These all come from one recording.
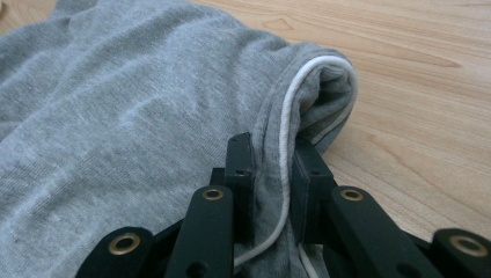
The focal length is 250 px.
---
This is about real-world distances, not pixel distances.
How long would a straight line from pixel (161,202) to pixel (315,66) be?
Approximately 66mm.
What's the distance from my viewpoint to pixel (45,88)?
131mm.
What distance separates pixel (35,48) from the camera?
About 152mm from the camera.
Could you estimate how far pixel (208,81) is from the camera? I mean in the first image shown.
About 96mm from the camera.
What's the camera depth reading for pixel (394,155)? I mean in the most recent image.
I'd estimate 113mm.
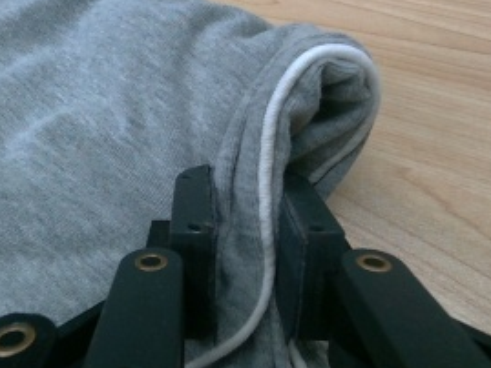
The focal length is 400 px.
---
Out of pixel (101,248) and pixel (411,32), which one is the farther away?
That's pixel (411,32).
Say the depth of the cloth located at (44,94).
Depth: 99mm.
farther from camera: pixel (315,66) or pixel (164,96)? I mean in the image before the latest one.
Looks like pixel (164,96).
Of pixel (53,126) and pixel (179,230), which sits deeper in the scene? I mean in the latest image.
My answer is pixel (53,126).
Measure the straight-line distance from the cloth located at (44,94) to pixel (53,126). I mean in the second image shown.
About 13mm.
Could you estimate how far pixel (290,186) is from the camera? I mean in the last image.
Maybe 84mm.
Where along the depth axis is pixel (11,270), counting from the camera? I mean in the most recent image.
About 82mm.
